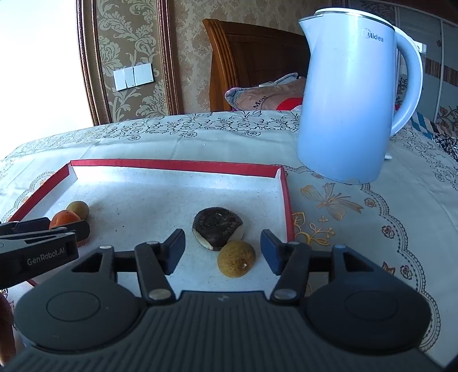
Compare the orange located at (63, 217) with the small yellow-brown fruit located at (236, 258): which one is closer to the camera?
The small yellow-brown fruit is nearer.

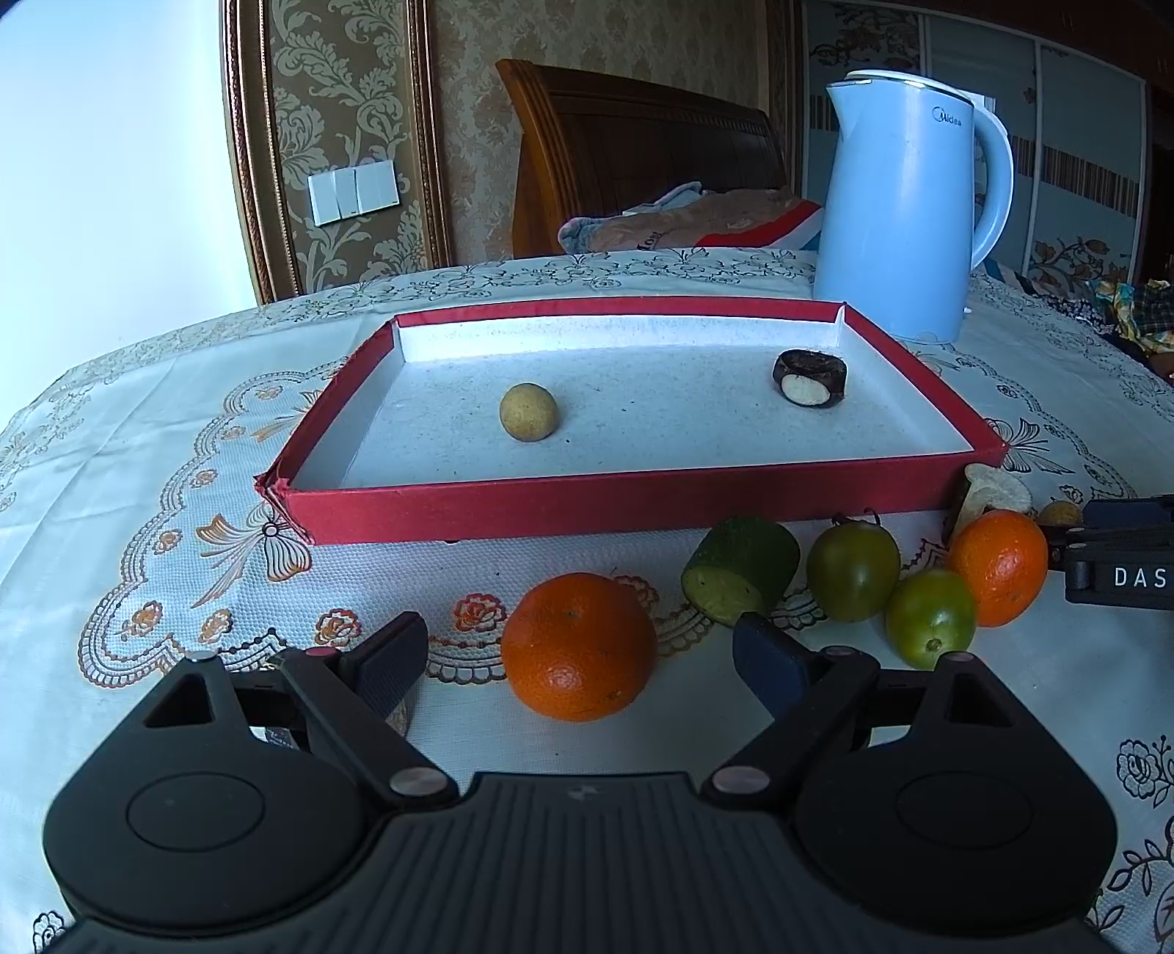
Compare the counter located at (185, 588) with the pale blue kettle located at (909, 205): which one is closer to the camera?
The counter is nearer.

